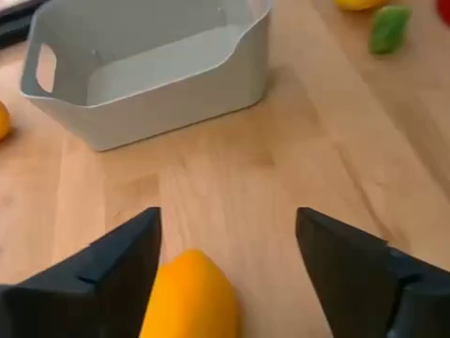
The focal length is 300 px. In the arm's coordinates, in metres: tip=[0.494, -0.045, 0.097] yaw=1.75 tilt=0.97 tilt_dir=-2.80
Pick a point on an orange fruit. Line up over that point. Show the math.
Orange fruit: at (187, 300)
Going straight down, the gripper lands at: (258, 291)
Gap right in the picture ≈ -0.031 m
Gap up in the picture ≈ -0.014 m
Picture right, in the arm's axes = (cos(yaw), sin(yaw)) = (cos(1.75), sin(1.75)) = (-0.178, 0.984)
Picture up, in the arm's axes = (-sin(yaw), cos(yaw)) = (-0.984, -0.178)
Move = gap right × picture right + gap up × picture up = -0.031 × (-0.178, 0.984) + (-0.014) × (-0.984, -0.178) = (0.019, -0.028) m
Goal = tip + move = (0.494, -0.045) + (0.019, -0.028) = (0.513, -0.073) m
Length of the move = √(0.019² + (-0.028)²) = 0.034 m
Lined up already (within 0.02 m)? 0.034 ≥ 0.02, so no
